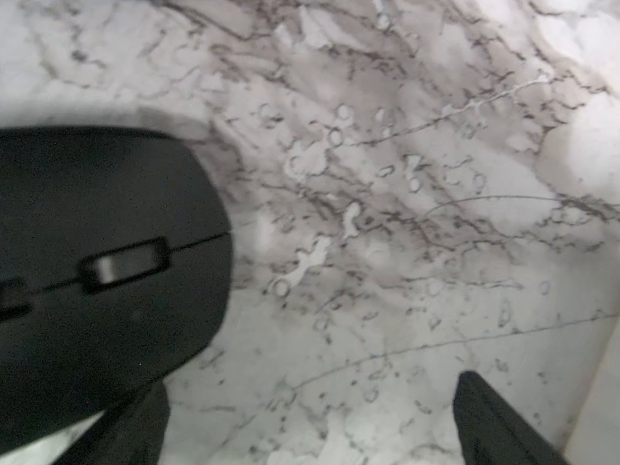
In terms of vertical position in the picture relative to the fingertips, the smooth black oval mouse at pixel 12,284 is further up.
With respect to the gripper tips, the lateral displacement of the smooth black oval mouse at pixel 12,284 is 59 mm to the left.
